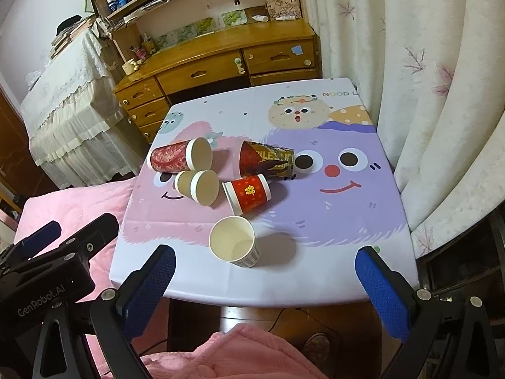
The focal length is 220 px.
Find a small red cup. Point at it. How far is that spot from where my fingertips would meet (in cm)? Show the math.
Where the fingertips would meet: at (262, 247), depth ≈ 12.9 cm
Small red cup: at (248, 193), depth ≈ 44.5 cm
Ahead = object depth − fingertip depth = 44.5 − 12.9 = 31.6 cm
Right of the fingertips ≈ -2.8 cm
Down from the fingertips ≈ -2.4 cm
Total distance = √(ahead² + right² + down²) = √(31.6² + (-2.8)² + (-2.4)²) = 31.8 cm
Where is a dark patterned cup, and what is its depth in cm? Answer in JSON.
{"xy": [267, 159], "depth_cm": 47.5}
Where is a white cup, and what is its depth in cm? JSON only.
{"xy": [233, 242], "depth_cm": 39.4}
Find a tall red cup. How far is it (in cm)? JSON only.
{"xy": [180, 155], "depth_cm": 51.2}
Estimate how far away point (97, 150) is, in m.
1.554
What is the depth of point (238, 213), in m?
0.448
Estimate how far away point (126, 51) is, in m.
1.380
